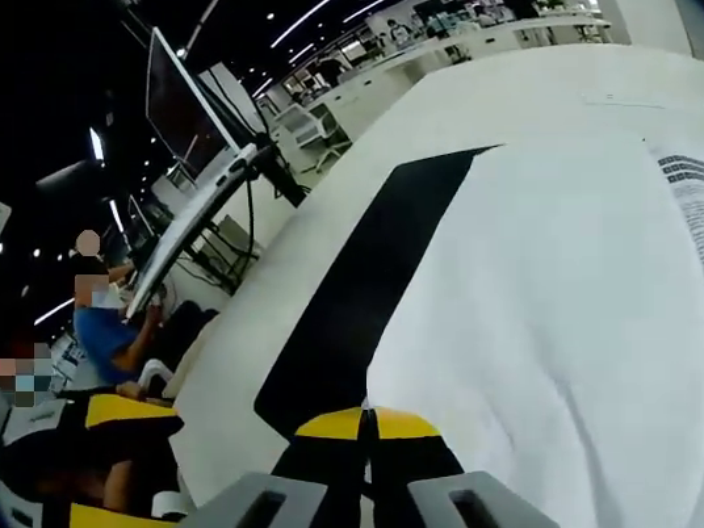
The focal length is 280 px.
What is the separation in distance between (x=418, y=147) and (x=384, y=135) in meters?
0.15

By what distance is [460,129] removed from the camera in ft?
1.05

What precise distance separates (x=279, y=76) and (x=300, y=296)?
5750 mm

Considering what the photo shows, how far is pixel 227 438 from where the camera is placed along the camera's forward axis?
7.54 inches

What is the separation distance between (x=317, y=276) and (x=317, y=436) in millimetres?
201

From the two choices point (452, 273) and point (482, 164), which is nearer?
point (452, 273)

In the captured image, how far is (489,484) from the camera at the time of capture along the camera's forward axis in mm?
46

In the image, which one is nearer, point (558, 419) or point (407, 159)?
point (558, 419)

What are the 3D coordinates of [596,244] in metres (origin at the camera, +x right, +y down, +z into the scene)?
(0.140, -0.015, 0.113)

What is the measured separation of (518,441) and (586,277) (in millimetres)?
91

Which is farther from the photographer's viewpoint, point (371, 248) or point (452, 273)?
point (371, 248)

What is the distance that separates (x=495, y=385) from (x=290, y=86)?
5.85 meters

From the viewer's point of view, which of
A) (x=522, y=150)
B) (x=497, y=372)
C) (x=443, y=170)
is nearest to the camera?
(x=497, y=372)

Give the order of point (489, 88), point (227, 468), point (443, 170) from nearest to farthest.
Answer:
point (227, 468) < point (443, 170) < point (489, 88)

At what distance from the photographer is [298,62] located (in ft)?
14.17

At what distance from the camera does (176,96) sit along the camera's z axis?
283mm

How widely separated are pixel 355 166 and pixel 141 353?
1.22m

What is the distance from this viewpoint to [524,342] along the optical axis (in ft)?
0.37

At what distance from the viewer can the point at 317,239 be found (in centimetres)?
32.9

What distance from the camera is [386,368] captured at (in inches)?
6.01

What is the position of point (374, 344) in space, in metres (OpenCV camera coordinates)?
(0.015, 0.052, 0.173)

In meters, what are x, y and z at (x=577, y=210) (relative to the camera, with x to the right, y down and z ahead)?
(0.147, -0.040, 0.137)

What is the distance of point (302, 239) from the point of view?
1.164ft
